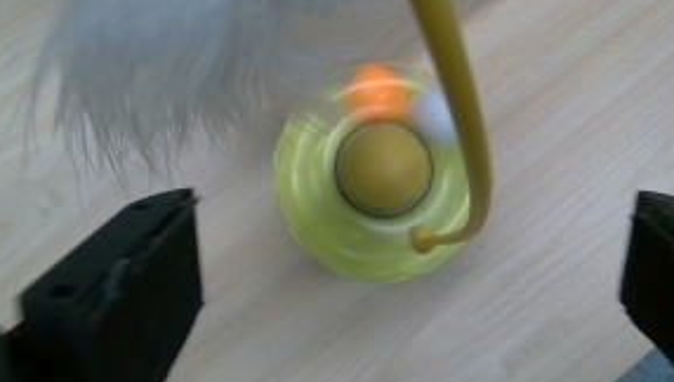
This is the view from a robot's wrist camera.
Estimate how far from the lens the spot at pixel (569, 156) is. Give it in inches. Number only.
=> 9.7
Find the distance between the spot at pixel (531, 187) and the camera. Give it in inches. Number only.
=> 9.6
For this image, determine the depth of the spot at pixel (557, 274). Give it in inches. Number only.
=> 9.5
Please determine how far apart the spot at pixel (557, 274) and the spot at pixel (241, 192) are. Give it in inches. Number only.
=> 6.2
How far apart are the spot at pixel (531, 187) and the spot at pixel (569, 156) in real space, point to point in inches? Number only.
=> 1.0
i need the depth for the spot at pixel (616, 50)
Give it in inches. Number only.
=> 9.9
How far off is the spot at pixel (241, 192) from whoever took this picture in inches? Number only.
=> 9.7
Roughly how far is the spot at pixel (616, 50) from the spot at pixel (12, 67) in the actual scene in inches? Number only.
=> 11.8
